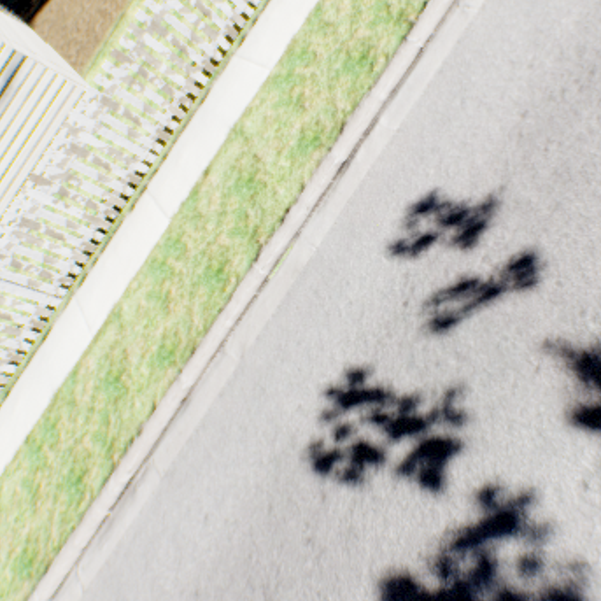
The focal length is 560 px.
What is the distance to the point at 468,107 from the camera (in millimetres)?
4480

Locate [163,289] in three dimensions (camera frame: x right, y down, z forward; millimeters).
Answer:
(-1527, -155, 6668)

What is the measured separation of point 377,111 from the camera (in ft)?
17.2

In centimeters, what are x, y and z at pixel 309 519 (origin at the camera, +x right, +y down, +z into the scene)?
(9, 158, 434)

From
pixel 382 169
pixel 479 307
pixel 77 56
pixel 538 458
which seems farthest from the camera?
pixel 77 56

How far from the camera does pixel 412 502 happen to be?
378 centimetres

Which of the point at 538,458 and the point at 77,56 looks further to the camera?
the point at 77,56

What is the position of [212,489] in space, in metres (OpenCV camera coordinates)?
(-0.72, 1.60, 5.18)

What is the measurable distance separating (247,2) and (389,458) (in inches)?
258

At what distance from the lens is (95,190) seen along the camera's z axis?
7.99 meters

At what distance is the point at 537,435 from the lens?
3.32 metres

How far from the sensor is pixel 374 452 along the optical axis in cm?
411

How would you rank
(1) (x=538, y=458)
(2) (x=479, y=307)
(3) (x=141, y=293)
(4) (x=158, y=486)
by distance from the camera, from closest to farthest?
(1) (x=538, y=458), (2) (x=479, y=307), (4) (x=158, y=486), (3) (x=141, y=293)

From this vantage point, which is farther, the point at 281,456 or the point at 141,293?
the point at 141,293

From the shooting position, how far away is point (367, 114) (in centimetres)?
521

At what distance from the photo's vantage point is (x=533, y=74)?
4.11 meters

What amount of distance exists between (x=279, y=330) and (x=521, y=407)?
7.92 feet

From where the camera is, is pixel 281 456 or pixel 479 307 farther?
pixel 281 456

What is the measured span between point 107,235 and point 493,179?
19.3 ft

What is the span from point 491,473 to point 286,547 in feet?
5.71

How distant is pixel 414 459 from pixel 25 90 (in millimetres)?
9054

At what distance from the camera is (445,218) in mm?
4292

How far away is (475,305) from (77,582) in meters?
4.85
